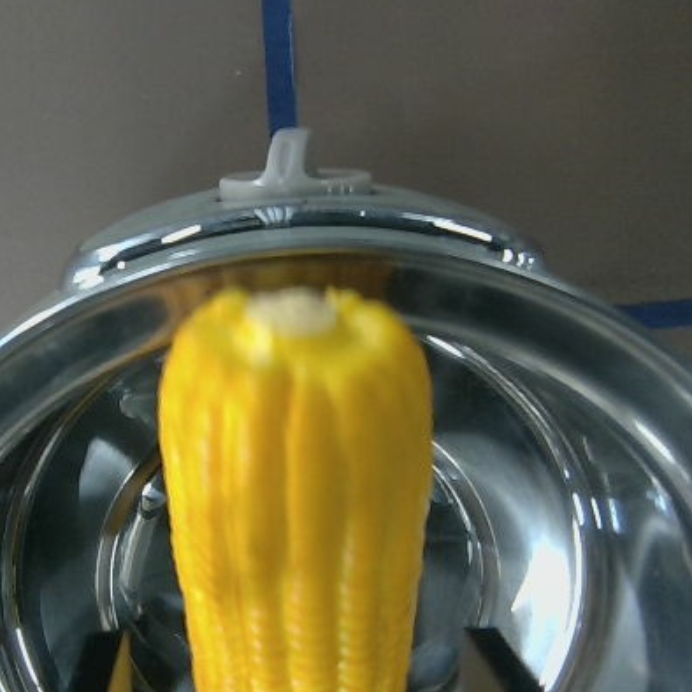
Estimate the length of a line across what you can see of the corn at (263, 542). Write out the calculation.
Physical span ≈ 4.9 cm
Edge pixels: (173, 542), (422, 542)
Span in pixels = 422 − 173 = 249 px
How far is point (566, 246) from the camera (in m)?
0.291
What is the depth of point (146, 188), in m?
0.290
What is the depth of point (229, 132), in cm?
28.5
